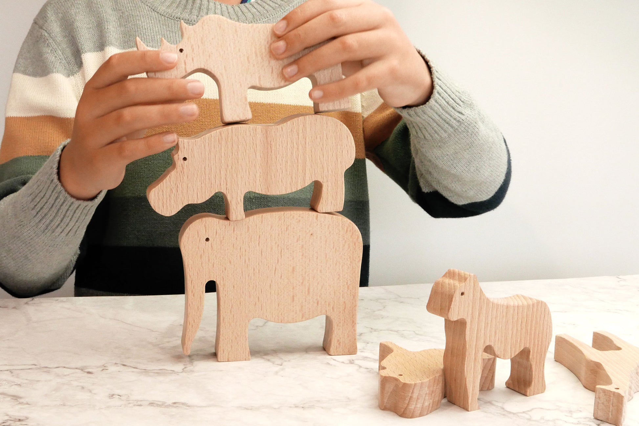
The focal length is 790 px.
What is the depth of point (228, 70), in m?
0.51
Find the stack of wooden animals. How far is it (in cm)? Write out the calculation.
Position in the image: (262, 164)
Opposite edges: (224, 18), (328, 353)
Size in the image = sqrt((328 - 224)^2 + (353 - 18)^2) = 351 px
Real size ≈ 23.5 cm
Depth = focal length * real size / size in the image = 790 * 23.5 / 351 = 52.9 cm
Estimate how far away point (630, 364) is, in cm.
50.9
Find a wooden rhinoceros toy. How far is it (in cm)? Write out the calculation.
Position in the image: (237, 62)
Opposite edges: (137, 39), (348, 101)
Size in the image = sqrt((348 - 137)^2 + (101 - 39)^2) = 220 px
Real size ≈ 14.2 cm
Depth = focal length * real size / size in the image = 790 * 14.2 / 220 = 51.0 cm
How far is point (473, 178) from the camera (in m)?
0.68
